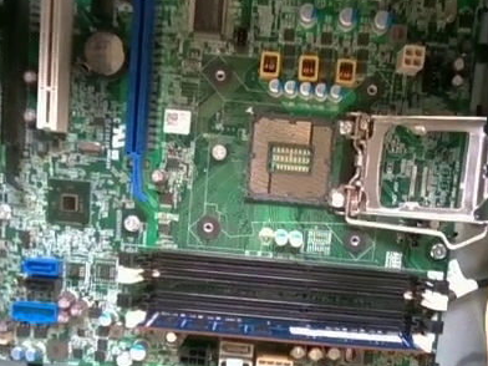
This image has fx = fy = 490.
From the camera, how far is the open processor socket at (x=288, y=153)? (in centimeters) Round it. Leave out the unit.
25
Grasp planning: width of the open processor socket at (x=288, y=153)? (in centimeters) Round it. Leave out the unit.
4
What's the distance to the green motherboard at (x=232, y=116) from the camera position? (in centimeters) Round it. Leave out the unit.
24
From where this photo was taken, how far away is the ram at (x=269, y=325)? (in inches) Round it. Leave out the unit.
10
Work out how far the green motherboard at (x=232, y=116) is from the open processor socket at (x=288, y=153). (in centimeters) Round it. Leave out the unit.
3
